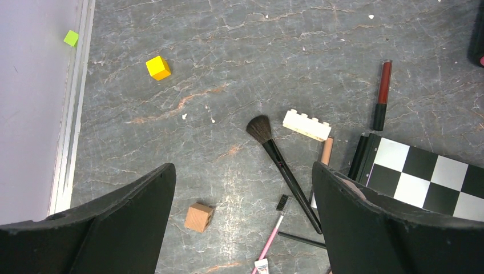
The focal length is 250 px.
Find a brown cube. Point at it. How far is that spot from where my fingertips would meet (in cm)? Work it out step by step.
Where the fingertips would meet: at (242, 168), depth ≈ 14.9 cm
Brown cube: at (198, 215), depth ≈ 34.8 cm
Ahead = object depth − fingertip depth = 34.8 − 14.9 = 19.9 cm
Right of the fingertips ≈ -6.4 cm
Down from the fingertips ≈ 9.1 cm
Distance = √(ahead² + right² + down²) = √(19.9² + (-6.4)² + 9.1²) = 22.8 cm
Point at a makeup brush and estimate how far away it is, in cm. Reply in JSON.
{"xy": [257, 128], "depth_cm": 36.0}
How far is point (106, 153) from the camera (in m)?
0.41
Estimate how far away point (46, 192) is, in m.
0.45
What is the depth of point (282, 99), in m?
0.38
